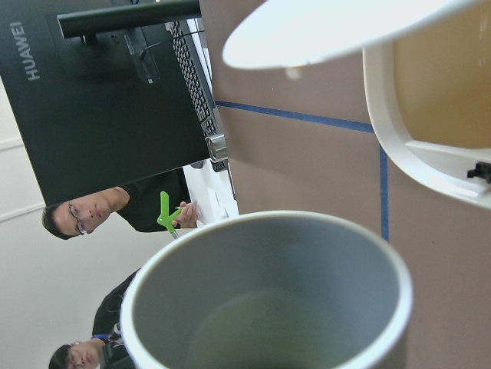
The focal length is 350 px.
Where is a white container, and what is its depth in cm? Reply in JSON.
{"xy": [266, 290], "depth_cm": 14.0}
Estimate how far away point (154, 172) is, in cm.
69.4
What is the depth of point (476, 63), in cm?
22.4
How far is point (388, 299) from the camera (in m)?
0.120
